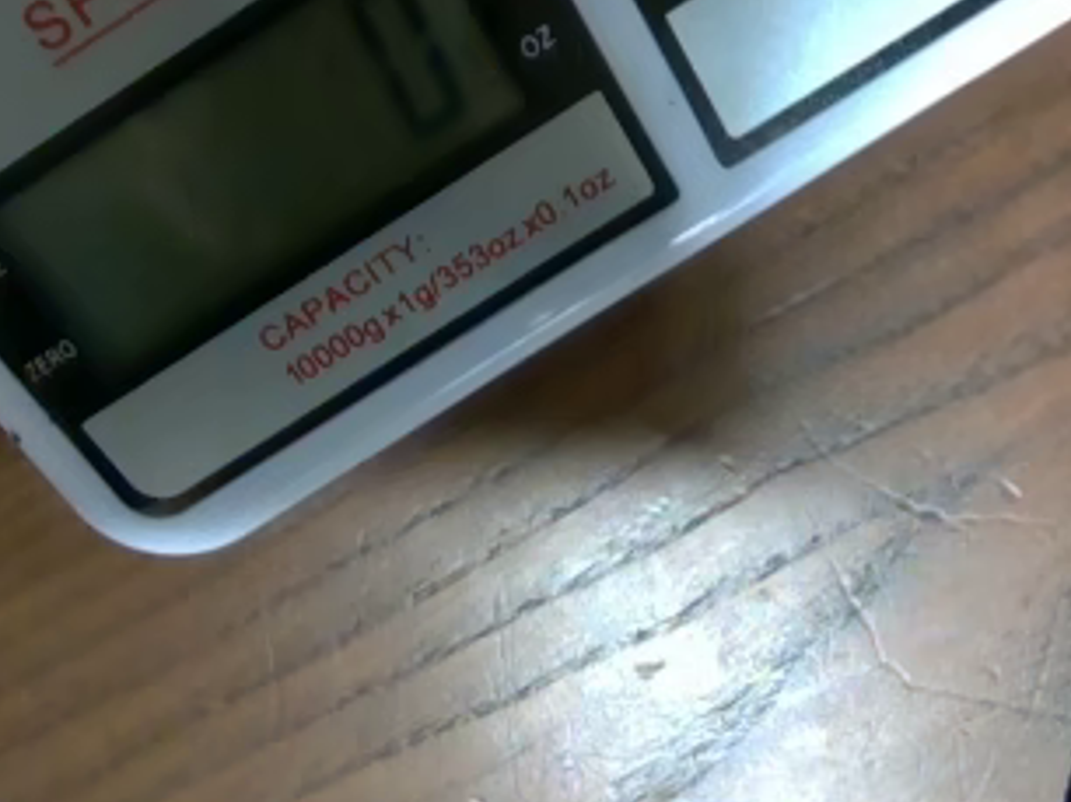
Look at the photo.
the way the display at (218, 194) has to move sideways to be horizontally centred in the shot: right.
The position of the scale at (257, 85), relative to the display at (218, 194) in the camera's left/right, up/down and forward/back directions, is 0cm right, 1cm up and 0cm back.
